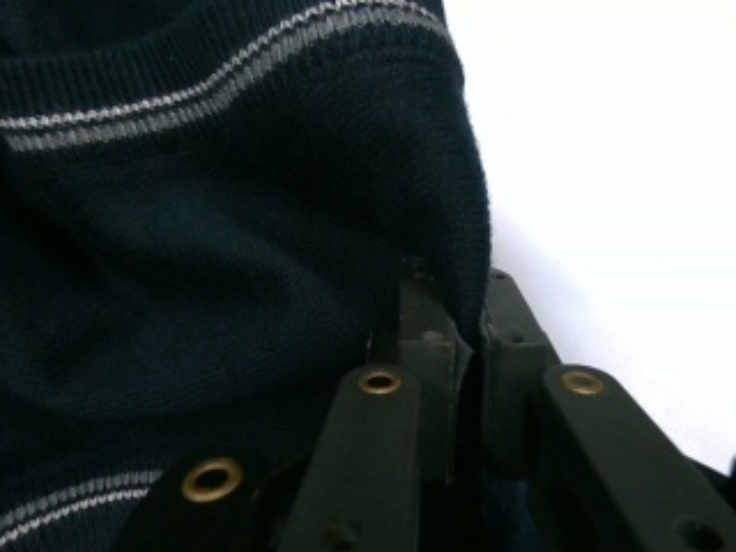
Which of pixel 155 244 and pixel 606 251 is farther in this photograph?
pixel 606 251

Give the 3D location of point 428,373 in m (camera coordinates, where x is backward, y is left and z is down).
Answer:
(-0.080, -0.010, 0.016)

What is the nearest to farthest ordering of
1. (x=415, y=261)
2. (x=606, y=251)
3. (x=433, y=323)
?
(x=433, y=323), (x=415, y=261), (x=606, y=251)

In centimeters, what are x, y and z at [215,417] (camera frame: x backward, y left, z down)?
(-13.2, 3.9, 3.6)

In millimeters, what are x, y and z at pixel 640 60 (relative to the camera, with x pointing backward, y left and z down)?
(-239, -137, -108)

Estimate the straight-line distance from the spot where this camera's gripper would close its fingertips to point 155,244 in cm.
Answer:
7.6

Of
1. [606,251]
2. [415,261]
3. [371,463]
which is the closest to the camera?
[371,463]

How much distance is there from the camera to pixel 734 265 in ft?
0.669

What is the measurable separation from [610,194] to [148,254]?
7.26 inches

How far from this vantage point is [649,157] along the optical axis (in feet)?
0.722

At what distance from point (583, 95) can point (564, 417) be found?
0.691 ft

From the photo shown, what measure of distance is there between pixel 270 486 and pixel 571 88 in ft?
0.762

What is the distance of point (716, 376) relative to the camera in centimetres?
18.8

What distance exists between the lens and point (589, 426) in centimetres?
6.2

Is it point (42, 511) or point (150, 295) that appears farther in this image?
point (150, 295)

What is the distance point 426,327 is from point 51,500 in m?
0.089

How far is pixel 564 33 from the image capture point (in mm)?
241

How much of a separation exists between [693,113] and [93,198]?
0.255 metres

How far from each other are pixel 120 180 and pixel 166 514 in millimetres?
102

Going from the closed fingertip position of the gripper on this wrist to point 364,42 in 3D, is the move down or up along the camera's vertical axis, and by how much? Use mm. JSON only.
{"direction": "up", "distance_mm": 51}

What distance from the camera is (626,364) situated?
0.188m

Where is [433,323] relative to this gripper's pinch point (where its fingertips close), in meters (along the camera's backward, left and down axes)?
(0.026, 0.007, 0.002)

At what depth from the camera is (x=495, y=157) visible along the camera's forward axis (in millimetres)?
217

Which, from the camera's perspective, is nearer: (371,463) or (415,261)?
(371,463)

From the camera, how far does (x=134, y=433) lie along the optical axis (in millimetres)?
128

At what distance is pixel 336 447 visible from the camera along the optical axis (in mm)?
61

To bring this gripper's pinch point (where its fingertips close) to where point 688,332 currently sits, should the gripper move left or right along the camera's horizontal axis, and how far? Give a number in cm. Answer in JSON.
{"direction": "right", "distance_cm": 11.3}
